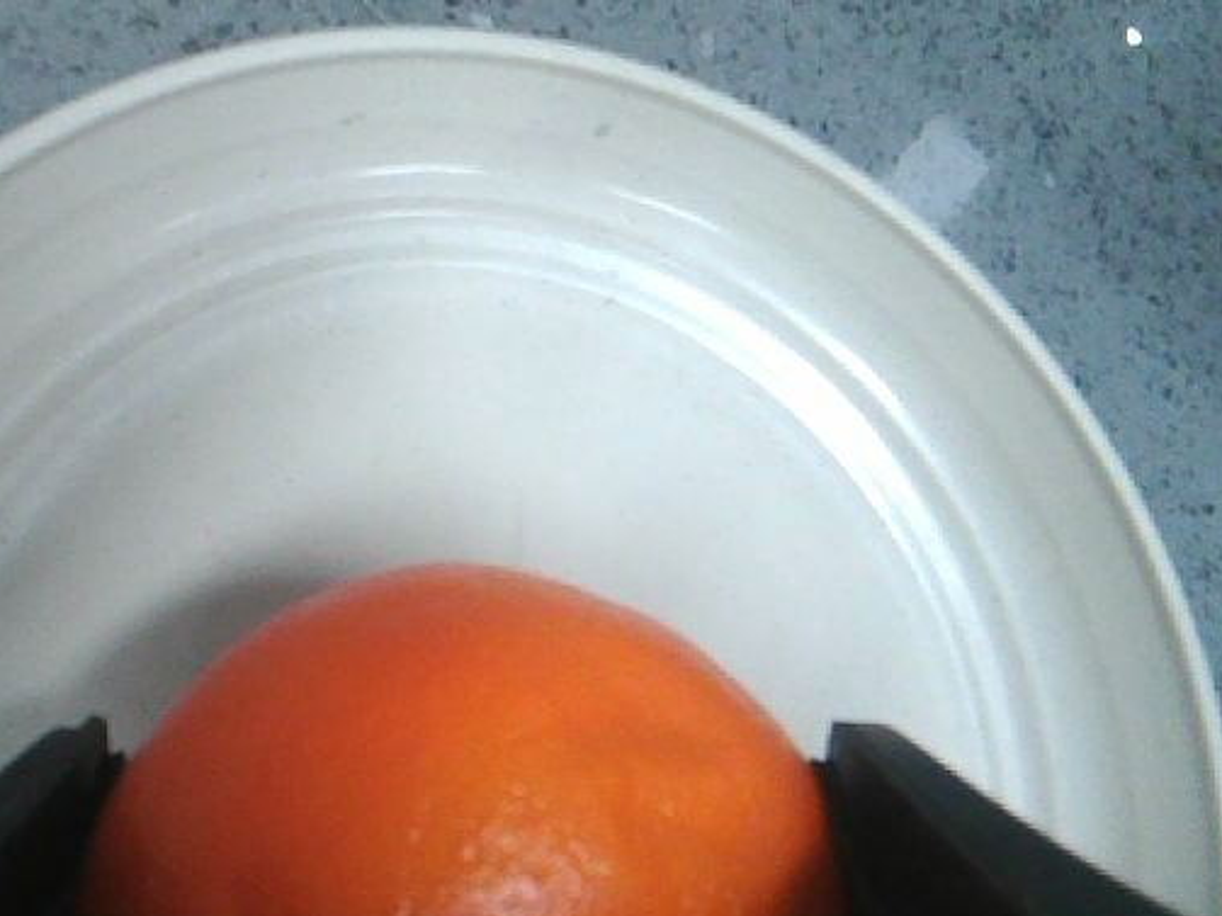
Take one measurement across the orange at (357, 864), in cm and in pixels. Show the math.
Physical size ≈ 6.2 cm
Edge pixels: (91, 864), (832, 864)
Size in pixels = 832 - 91 = 741 px
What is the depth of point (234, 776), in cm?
9.4
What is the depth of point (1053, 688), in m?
0.18
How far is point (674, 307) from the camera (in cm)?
18.1
